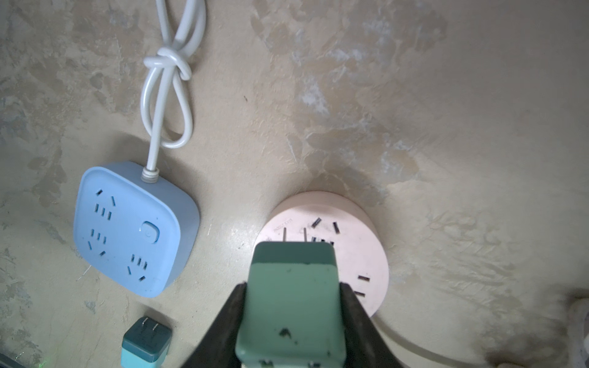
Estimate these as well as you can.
The spot at column 231, row 224 and the round pink power strip near column 353, row 254 sit about 10.9 centimeters from each other.
From the look of it, the spot at column 406, row 131 is 14.5 centimeters from the camera.
In the real scene, the spot at column 293, row 113 and the spot at column 332, row 127 are separated by 3.0 centimeters, point to point.
Measured from the camera, the closer of the spot at column 231, row 224 and the spot at column 332, row 127 is the spot at column 332, row 127.
The round pink power strip near column 353, row 254 has a depth from the camera of 14.3 centimeters.
Looking through the camera, the spot at column 293, row 113 is about 15.7 centimeters away.
Checking the spot at column 240, row 147 against the spot at column 244, row 285, the farther from the camera turns out to be the spot at column 240, row 147.
